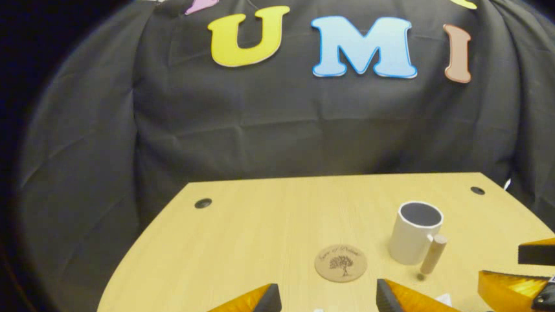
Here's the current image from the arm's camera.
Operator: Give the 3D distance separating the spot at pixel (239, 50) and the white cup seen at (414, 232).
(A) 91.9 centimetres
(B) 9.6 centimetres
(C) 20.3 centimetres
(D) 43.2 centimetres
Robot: (A)
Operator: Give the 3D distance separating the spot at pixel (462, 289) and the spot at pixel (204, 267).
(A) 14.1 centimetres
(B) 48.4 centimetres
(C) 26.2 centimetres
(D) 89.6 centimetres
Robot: (B)
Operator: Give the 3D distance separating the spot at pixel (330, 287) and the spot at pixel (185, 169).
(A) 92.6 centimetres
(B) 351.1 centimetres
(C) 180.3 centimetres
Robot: (A)
